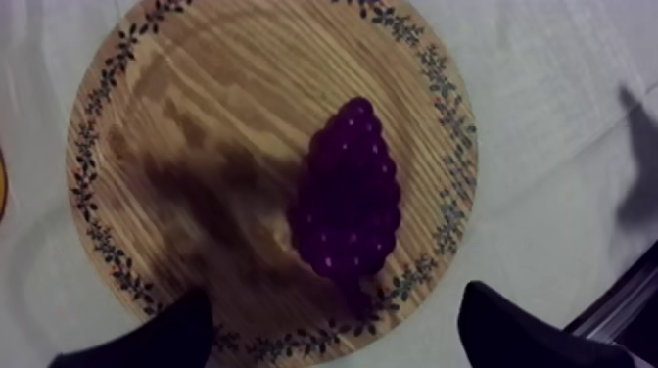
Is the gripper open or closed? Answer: The gripper is open.
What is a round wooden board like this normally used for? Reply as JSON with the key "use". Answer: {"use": "serving or holding food"}
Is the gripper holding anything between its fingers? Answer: No, nothing is gripped.
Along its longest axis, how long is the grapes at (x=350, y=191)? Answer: 4.9 inches.
